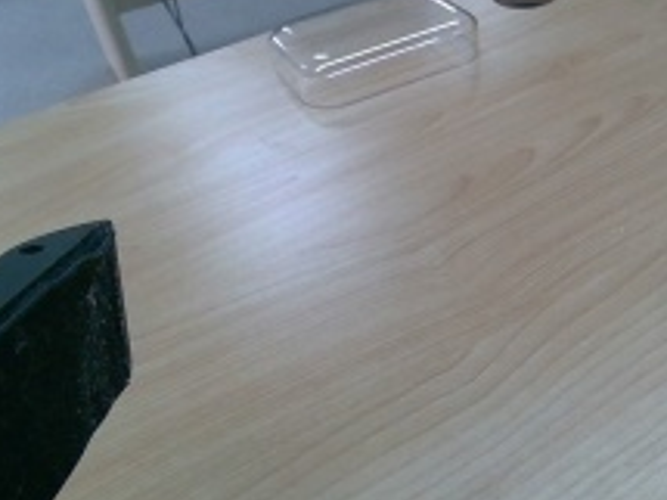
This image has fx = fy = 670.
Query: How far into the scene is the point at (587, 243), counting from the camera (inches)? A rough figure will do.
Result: About 12 in.
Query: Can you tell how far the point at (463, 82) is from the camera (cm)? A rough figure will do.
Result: About 44 cm.
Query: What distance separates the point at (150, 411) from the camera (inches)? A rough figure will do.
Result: About 11 in.
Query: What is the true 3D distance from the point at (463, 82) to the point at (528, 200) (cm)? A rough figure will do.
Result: About 13 cm.
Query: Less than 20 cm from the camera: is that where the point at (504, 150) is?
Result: No.
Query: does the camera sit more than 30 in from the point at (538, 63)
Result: No.
